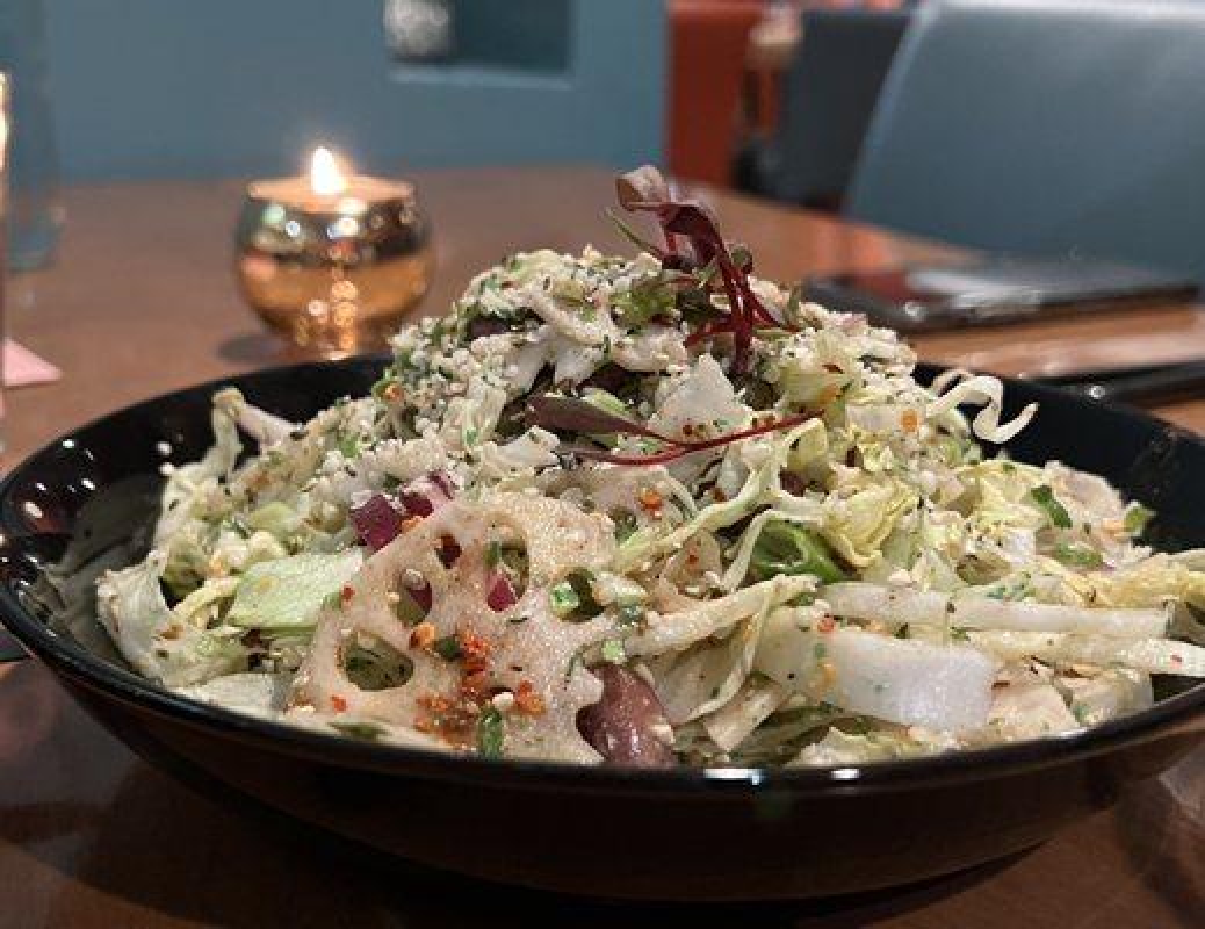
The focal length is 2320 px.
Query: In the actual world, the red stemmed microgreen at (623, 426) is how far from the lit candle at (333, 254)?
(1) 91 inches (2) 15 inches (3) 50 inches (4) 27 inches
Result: 2
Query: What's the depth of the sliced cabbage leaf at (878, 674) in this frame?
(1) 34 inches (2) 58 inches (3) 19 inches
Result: 3
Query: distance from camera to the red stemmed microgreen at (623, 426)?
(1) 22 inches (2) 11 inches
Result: 1
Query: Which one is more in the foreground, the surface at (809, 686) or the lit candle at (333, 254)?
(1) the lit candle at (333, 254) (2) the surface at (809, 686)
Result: 2
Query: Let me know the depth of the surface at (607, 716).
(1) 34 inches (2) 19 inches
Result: 2
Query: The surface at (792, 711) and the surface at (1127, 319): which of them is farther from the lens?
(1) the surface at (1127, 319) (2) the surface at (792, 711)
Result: 1
